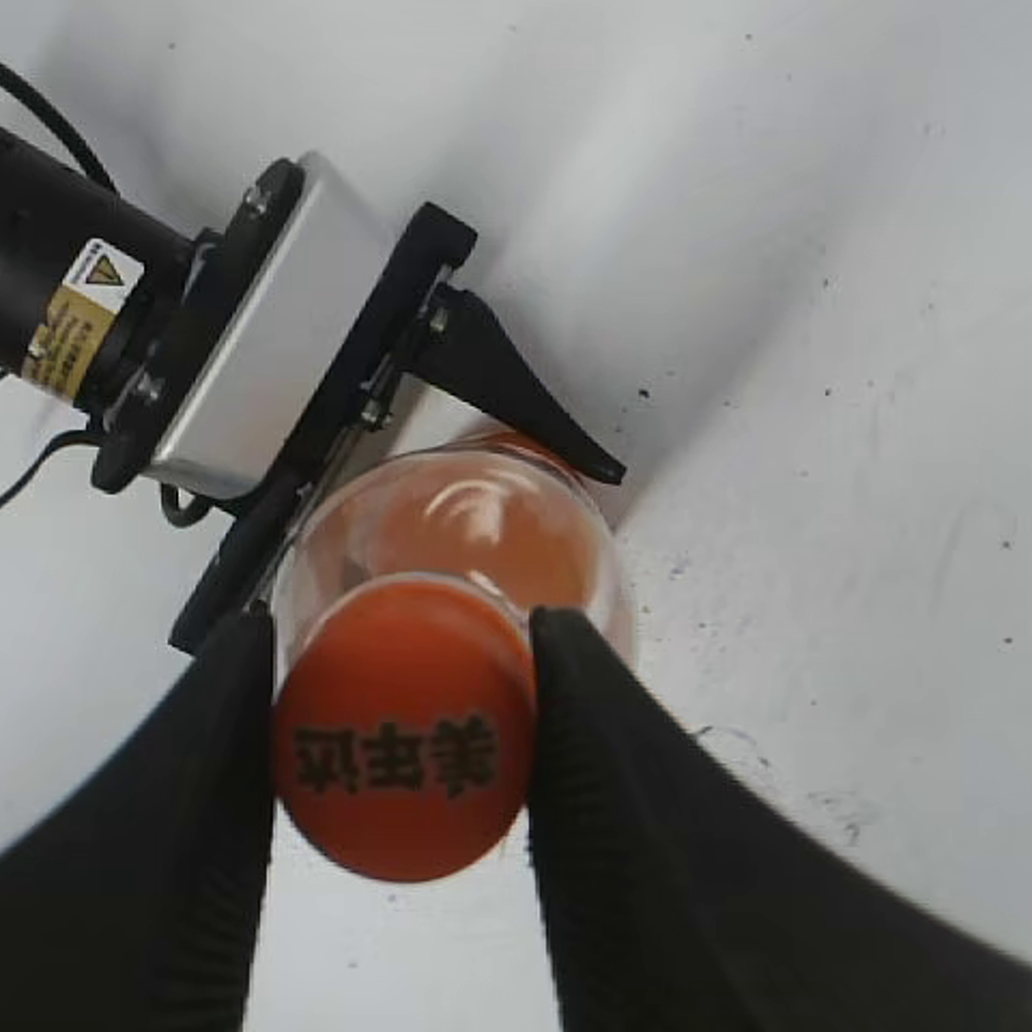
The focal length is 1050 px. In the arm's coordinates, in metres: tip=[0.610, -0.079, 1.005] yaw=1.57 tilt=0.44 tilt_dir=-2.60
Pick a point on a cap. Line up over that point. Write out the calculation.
Cap: pixel (403, 727)
Where the gripper would land: (407, 696)
Offset right in the image ≈ 0.003 m
Offset up in the image ≈ 0.001 m
Image right, in the arm's axes = (cos(yaw), sin(yaw)) = (cos(1.57), sin(1.57)) = (0.001, 1.000)
Image up, in the arm's axes = (-sin(yaw), cos(yaw)) = (-1.000, 0.001)
Move = offset right × image right + offset up × image up = 0.003 × (0.001, 1.000) + 0.001 × (-1.000, 0.001) = (-0.001, 0.003) m
New position = tip + move = (0.610, -0.079) + (-0.001, 0.003) = (0.609, -0.076) m
Distance to move = √((-0.001)² + 0.003²) = 0.003 m
Lined up before the move (within 0.02 m)? 0.003 < 0.02, so yes
